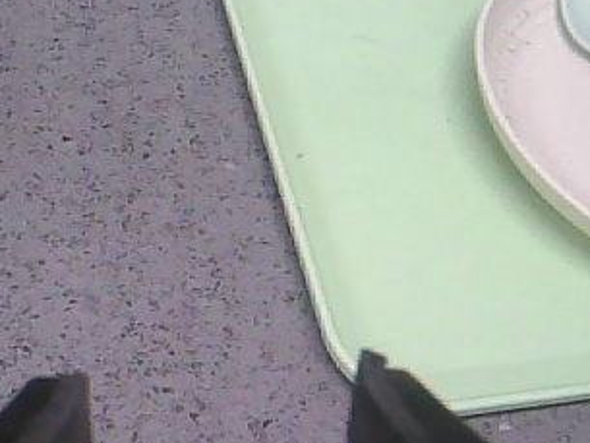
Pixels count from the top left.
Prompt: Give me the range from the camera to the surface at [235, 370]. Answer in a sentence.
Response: The distance from the camera to the surface at [235, 370] is 30.8 cm.

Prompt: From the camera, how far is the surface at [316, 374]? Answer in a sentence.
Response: From the lens, the surface at [316, 374] is about 31.3 cm away.

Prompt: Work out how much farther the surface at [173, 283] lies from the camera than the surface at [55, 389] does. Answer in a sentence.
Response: The depth gap between the surface at [55, 389] and the farther surface at [173, 283] is 21.5 cm.

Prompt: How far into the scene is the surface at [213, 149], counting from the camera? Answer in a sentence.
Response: The surface at [213, 149] has a depth from the camera of 36.4 cm.

